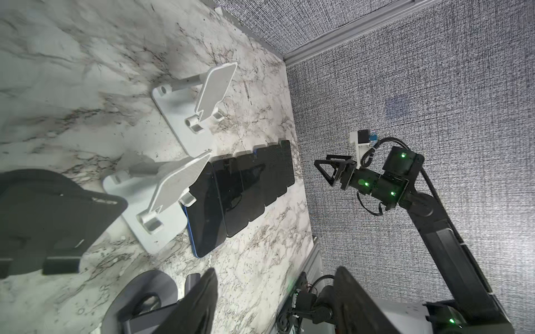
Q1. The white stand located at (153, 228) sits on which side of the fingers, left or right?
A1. Should be left.

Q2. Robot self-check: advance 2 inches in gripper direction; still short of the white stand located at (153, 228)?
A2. Yes.

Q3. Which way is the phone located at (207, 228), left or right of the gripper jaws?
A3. Looks like left.

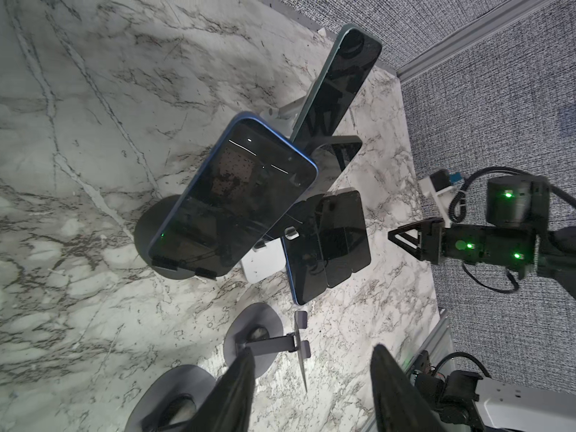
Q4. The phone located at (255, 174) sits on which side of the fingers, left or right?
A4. Should be left.

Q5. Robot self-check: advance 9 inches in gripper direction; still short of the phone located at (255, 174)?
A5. No.

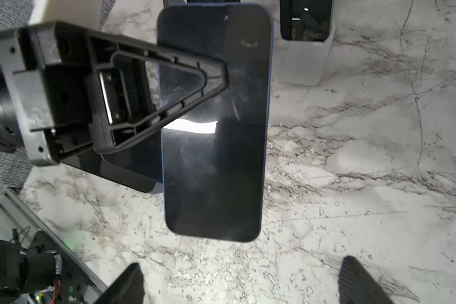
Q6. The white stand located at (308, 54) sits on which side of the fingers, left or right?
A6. Should be right.

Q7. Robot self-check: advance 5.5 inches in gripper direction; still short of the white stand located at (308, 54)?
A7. Yes.

